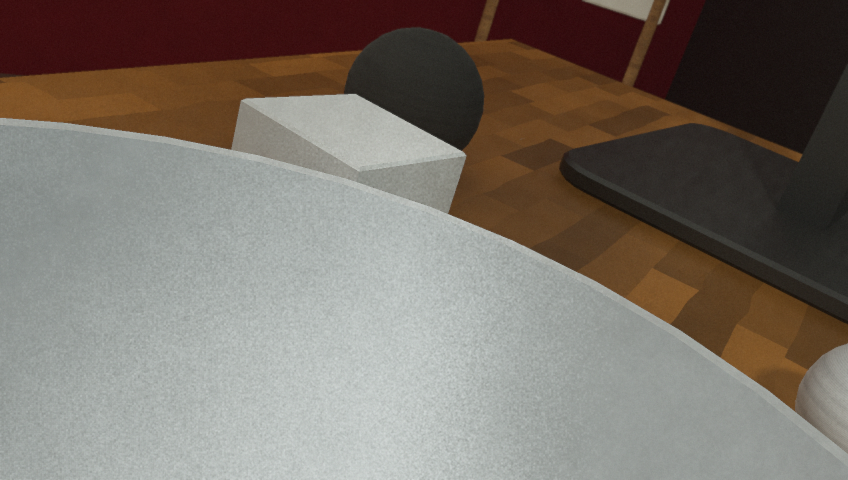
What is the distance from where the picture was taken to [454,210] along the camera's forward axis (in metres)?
0.326

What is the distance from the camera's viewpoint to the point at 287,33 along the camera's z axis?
2865 mm

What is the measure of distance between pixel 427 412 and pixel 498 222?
0.183 m

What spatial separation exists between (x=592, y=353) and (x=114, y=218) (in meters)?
0.085

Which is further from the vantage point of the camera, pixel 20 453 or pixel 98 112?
pixel 98 112

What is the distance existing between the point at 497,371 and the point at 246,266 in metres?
0.049

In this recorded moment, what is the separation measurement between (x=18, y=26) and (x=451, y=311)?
261.9 cm

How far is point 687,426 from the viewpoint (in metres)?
0.132

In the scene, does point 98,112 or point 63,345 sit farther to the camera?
point 98,112

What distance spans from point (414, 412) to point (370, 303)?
21 mm

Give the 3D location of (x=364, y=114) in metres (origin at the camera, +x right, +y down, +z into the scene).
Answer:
(-0.015, -0.031, 0.208)

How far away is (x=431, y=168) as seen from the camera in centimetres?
19.4

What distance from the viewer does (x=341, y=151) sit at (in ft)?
0.589

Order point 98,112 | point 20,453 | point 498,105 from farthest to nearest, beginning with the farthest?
point 498,105, point 98,112, point 20,453

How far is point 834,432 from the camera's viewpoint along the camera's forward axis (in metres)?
0.213

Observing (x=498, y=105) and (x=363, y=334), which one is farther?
(x=498, y=105)

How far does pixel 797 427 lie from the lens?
11.9cm

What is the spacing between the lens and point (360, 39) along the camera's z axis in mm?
3026

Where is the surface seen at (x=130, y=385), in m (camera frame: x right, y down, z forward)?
(-0.051, 0.025, 0.147)

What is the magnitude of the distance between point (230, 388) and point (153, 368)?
14 millimetres

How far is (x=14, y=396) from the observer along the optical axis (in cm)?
13.8

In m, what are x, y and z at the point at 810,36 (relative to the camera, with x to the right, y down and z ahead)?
(1.590, -0.837, 3.477)

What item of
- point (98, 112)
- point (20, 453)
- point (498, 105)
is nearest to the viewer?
point (20, 453)
